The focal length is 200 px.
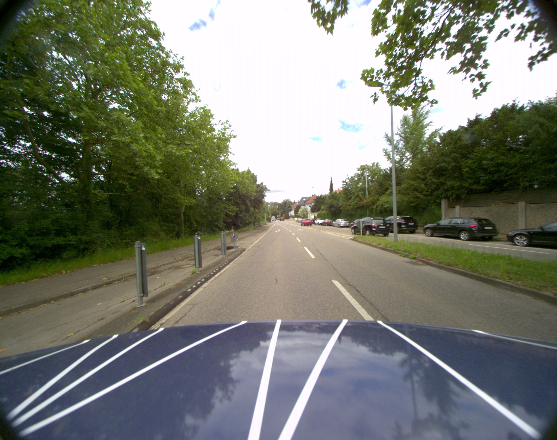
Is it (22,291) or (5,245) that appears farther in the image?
(5,245)

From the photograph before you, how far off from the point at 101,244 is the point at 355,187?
30.7 meters

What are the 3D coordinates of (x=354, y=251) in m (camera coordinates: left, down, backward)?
(-3.69, 1.44, -9.64)

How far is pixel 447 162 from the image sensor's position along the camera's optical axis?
1685cm

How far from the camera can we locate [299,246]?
1172 cm

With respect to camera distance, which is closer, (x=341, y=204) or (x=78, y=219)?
(x=78, y=219)

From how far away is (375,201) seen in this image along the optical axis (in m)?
25.2

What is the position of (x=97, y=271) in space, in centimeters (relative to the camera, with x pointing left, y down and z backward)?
(663, 180, -711)

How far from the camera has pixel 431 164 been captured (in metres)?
18.1

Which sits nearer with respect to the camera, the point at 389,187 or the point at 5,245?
the point at 5,245

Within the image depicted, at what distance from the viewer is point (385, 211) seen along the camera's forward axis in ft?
83.2

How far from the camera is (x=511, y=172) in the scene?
12.7 metres

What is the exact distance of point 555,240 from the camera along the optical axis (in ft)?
28.6

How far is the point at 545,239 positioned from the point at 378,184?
60.1 ft

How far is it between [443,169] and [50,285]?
83.9 feet

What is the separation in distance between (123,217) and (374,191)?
29.6 meters

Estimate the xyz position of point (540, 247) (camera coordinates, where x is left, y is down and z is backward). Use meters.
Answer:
(-13.24, 1.28, -9.91)

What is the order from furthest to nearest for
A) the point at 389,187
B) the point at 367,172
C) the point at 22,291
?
the point at 367,172, the point at 389,187, the point at 22,291

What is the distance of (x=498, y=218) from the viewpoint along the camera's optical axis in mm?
13812

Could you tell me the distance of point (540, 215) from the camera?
11720mm

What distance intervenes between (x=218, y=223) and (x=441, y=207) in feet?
73.3

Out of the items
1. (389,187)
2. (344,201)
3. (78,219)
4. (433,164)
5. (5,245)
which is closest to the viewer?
(5,245)

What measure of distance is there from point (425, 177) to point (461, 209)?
6.05 metres
